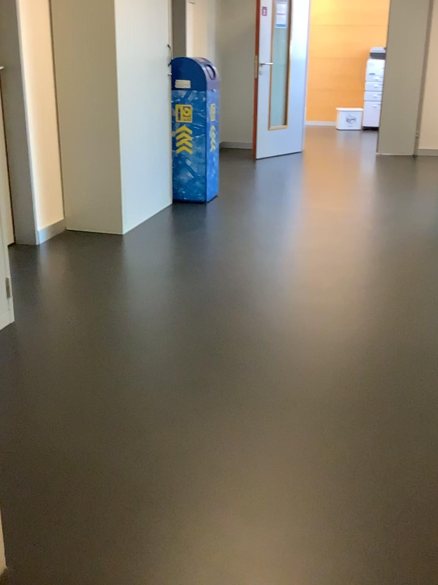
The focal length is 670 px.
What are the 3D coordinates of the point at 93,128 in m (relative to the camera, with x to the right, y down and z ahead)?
(-0.77, -1.01, 4.10)

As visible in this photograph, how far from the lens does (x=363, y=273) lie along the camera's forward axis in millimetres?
3540

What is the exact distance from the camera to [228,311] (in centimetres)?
301

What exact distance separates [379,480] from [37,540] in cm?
90

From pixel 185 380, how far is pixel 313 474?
2.23ft

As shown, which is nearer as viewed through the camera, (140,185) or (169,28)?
(140,185)

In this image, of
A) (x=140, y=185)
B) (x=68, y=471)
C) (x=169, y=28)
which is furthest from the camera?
(x=169, y=28)

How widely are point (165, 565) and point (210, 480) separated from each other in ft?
1.09

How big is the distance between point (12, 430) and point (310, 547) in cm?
98

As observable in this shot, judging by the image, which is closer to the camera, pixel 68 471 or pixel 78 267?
pixel 68 471

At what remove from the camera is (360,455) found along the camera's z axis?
195cm

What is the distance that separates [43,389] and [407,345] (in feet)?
4.66

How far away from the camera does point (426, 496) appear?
1.77m

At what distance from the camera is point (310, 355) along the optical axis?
8.53 ft

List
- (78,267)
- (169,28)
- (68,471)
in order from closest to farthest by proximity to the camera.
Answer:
(68,471) → (78,267) → (169,28)

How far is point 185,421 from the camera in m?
2.13

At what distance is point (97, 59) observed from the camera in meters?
3.96

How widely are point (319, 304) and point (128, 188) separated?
5.56 ft

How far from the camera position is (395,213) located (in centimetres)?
482

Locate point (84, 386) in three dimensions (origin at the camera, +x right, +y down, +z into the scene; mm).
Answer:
(-466, 325, 2334)

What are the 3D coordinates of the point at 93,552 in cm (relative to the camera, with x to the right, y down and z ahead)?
(-29, 60, 156)

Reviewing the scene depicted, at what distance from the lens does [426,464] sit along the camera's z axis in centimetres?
191
